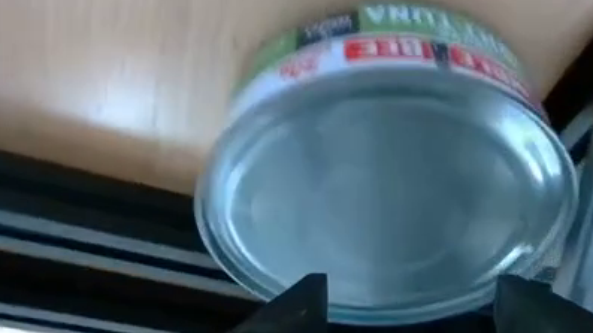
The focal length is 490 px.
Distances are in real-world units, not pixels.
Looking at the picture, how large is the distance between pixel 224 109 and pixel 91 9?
0.129ft

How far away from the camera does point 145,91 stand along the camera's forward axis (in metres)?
0.141

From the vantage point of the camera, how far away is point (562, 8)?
0.111m

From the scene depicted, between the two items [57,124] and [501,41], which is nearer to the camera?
[501,41]

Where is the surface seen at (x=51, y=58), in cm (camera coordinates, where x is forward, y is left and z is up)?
(13.6, 6.3, 2.8)

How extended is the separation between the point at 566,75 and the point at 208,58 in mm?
95

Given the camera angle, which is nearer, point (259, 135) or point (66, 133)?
point (259, 135)

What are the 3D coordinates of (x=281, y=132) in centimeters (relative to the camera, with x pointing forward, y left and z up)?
(10.7, 0.3, 0.7)

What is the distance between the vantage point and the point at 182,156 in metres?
0.157

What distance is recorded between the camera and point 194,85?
0.138m

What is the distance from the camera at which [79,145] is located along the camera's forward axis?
158mm

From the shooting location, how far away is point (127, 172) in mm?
166

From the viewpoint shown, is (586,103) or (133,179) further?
(133,179)

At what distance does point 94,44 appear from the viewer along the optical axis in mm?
132

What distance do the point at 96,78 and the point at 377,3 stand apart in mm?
78

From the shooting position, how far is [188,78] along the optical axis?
13.6 cm

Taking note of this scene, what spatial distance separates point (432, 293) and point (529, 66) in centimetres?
6.6

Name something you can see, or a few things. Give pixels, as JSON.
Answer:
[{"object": "silver-topped tin", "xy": [386, 191]}]
